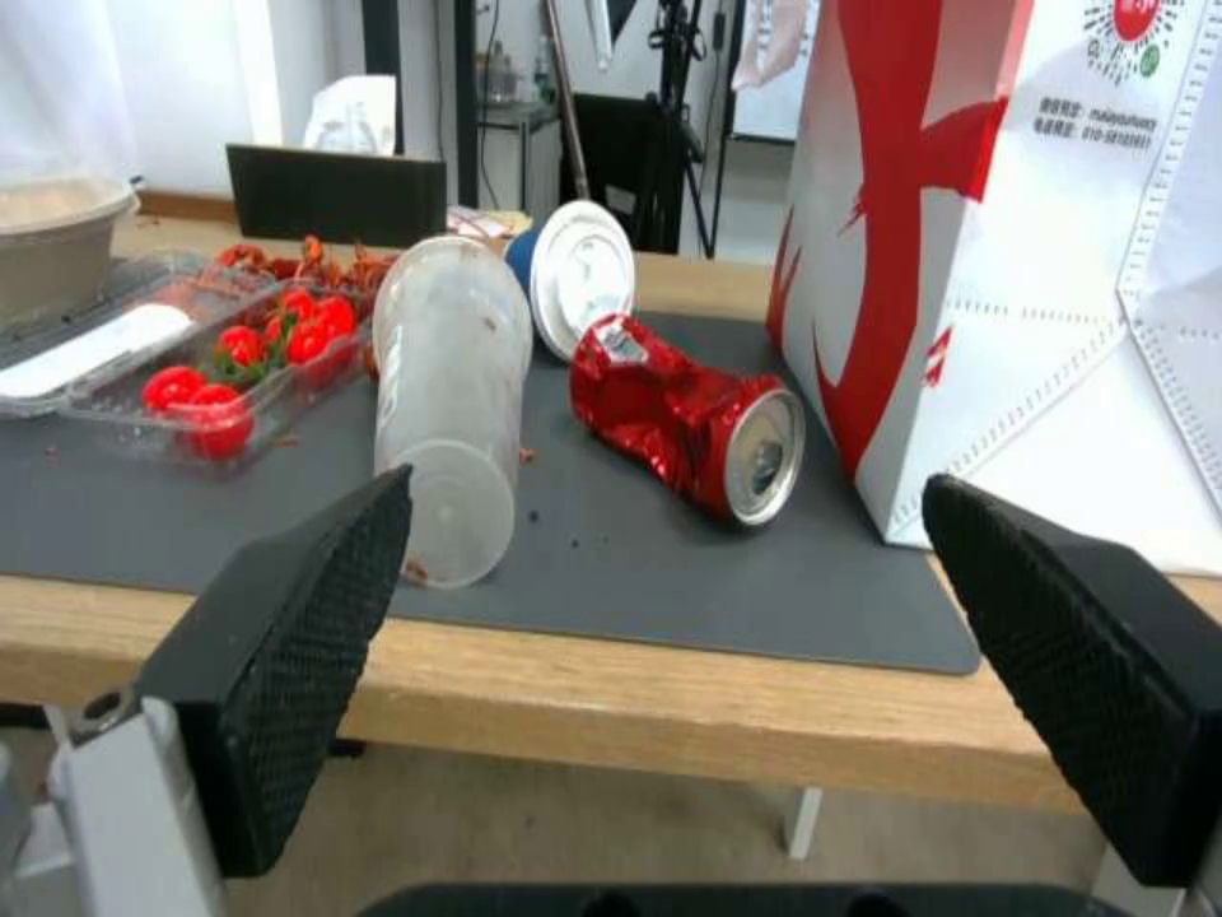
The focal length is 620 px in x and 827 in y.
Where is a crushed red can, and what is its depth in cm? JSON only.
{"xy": [688, 420], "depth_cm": 31.8}
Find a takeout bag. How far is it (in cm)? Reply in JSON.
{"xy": [1018, 255], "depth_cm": 26.9}
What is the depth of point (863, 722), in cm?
22.6
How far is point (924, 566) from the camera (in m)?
0.308
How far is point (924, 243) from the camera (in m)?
0.290
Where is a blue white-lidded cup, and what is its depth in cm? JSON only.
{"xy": [579, 273], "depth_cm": 47.5}
